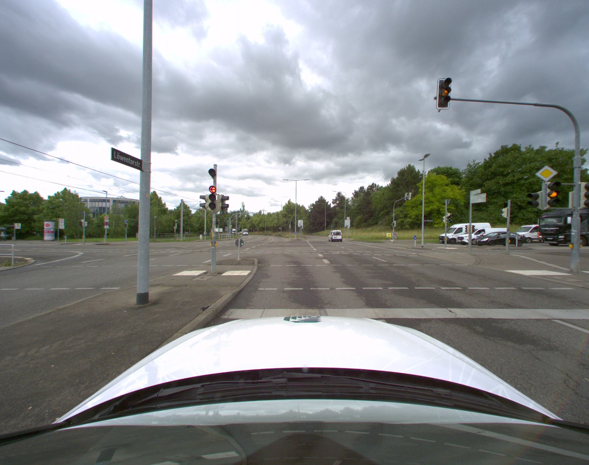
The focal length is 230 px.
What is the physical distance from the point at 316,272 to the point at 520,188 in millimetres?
52467

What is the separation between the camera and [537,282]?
6.33 metres

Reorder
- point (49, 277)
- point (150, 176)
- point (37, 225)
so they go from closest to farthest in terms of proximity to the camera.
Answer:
point (150, 176) < point (49, 277) < point (37, 225)

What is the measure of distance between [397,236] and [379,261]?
95.2 feet

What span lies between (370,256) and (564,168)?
51.4 meters

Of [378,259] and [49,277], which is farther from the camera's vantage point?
[378,259]

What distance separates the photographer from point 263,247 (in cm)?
2217

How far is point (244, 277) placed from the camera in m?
7.39

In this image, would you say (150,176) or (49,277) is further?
(49,277)

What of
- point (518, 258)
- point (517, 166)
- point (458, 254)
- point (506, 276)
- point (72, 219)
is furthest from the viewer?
point (72, 219)

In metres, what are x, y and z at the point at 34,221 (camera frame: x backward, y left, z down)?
(-55.17, 61.93, -2.49)

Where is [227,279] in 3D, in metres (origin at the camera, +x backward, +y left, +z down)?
(-7.16, 2.09, 1.46)

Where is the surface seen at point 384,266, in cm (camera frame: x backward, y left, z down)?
(-947, -381, 142)

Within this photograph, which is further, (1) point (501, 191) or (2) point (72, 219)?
(2) point (72, 219)

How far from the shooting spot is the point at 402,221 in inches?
1988

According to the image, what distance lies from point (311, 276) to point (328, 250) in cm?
1075

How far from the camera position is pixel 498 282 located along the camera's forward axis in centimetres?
645

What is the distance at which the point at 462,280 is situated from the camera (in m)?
6.81

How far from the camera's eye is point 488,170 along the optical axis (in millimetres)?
44729

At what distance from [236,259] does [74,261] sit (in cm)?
965

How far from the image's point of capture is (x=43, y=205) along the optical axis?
2269 inches

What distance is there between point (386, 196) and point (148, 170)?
58.9 m

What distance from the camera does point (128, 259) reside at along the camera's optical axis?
43.9 feet
